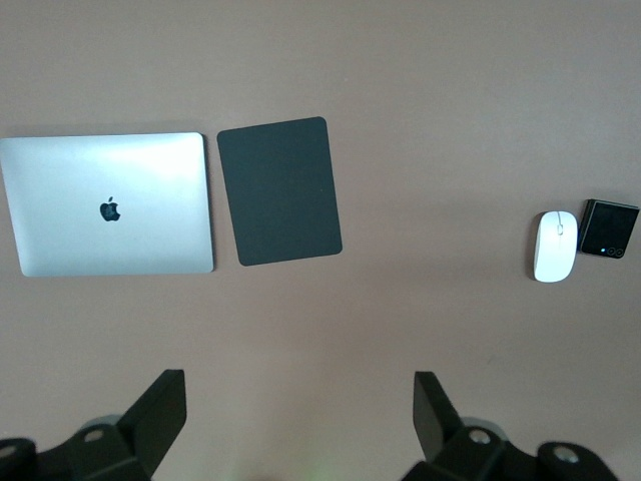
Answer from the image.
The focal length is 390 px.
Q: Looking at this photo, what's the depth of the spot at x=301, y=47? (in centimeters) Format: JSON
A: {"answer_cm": 55}
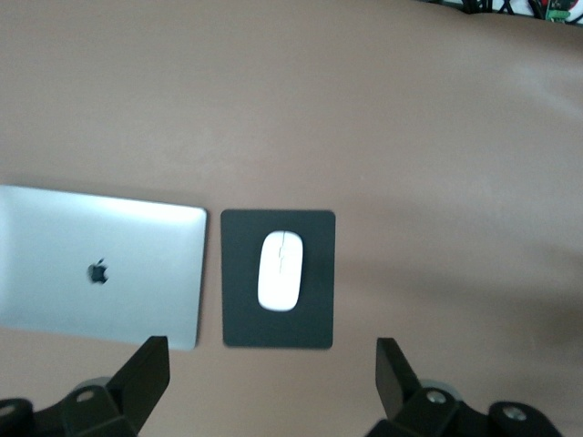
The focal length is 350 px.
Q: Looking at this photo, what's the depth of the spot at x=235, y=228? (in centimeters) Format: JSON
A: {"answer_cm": 51}
